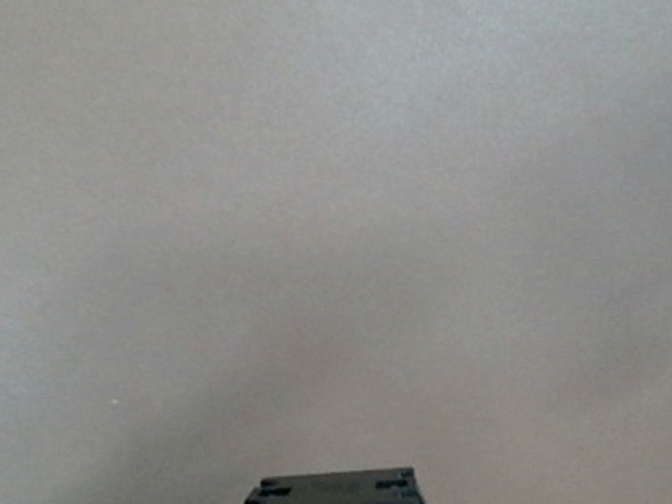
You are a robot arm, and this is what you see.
- Camera-to-pixel [24, 376] range? In millimeters, please.
- 303 millimetres
- If I'm looking through this camera, how far away is pixel [70, 212]? In millimeters, please.
- 295 millimetres
- What is the true 3D distance from pixel [645, 129] to pixel [123, 364]? In millimeters, please.
- 222 millimetres
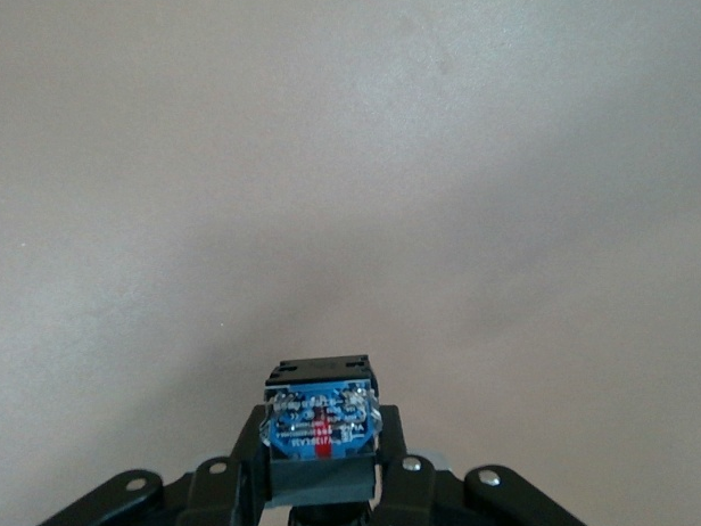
- Camera-to-pixel [75, 491] range? In millimeters, please.
- 302 millimetres
- If I'm looking through this camera, how far away is pixel [570, 305]? In millimeters, please.
- 288 millimetres
- What is the true 3D distance from the button at [319, 432] to pixel [151, 499]? In millimeters, please.
- 48 millimetres
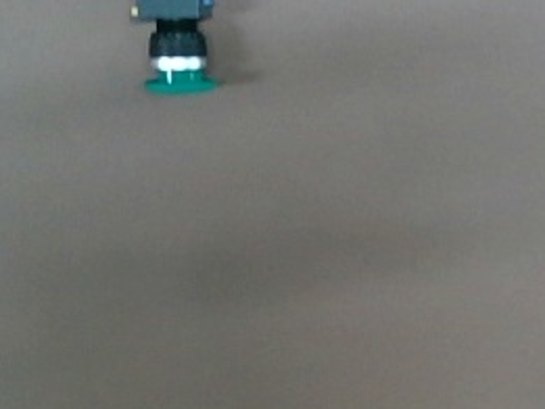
- Camera-to-pixel [539, 5] range? In millimeters, please.
- 409 millimetres
- If I'm looking through this camera, how far away is the green-capped button at [174, 9]? In millimeters, please.
- 422 millimetres
- What is the true 3D distance from pixel [170, 176] to pixel [111, 142]? In millimeters, please.
- 37 millimetres
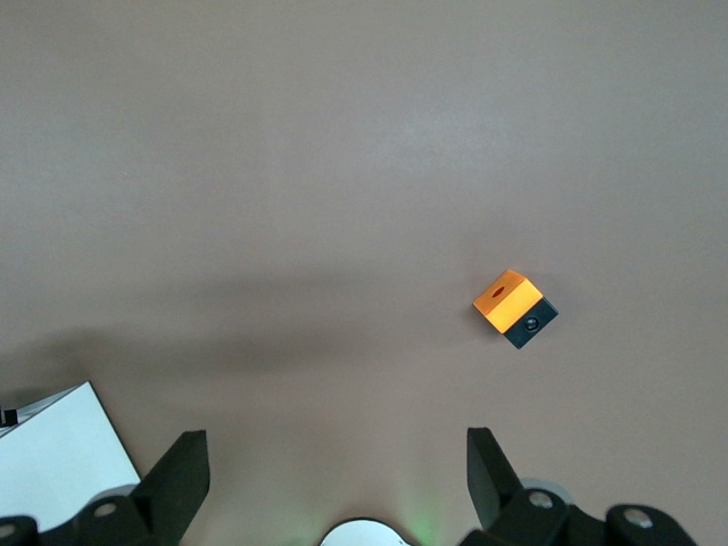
- Camera-to-orange block at [514, 307] range? In millimeters, please.
- 562 millimetres
- If I'm looking through this camera, how far away is pixel [209, 84]? In millimeters, please.
- 587 millimetres
- What is the true 3D distance from pixel [421, 154] to the orange block at [514, 307]? In millimeters, please.
- 239 millimetres
